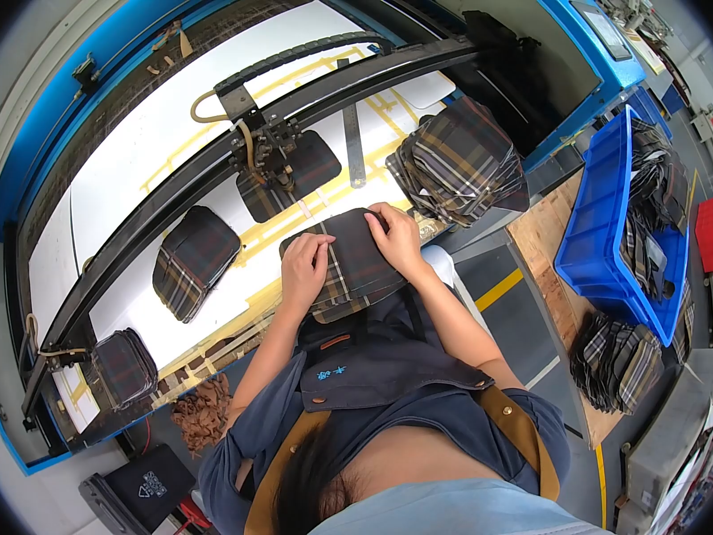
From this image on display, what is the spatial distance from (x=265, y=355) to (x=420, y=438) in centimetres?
29.0

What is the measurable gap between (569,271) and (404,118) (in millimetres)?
497

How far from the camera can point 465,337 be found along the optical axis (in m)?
0.412

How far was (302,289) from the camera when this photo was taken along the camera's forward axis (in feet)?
1.413

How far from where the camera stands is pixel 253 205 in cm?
49.6

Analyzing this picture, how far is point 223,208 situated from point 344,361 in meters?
0.382

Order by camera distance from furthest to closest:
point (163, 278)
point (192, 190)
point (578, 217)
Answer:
point (578, 217)
point (163, 278)
point (192, 190)

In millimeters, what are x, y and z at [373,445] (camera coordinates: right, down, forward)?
(16, 170, 221)

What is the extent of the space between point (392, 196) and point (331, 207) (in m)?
0.115

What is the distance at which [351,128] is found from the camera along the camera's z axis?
1.674 feet

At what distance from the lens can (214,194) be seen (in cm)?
50.3

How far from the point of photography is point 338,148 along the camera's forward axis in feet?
1.659

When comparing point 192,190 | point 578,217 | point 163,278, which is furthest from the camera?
point 578,217

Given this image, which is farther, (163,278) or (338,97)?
(163,278)

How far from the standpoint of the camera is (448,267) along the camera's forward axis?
742mm

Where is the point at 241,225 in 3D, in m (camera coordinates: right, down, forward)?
(-0.221, -0.081, 0.492)

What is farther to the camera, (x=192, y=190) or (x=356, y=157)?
(x=356, y=157)

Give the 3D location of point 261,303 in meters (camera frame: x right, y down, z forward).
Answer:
(-0.172, 0.065, 0.475)

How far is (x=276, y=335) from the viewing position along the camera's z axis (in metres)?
0.429

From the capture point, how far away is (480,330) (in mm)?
421

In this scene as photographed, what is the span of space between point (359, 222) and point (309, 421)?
324 mm

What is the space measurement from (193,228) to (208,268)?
0.087 meters
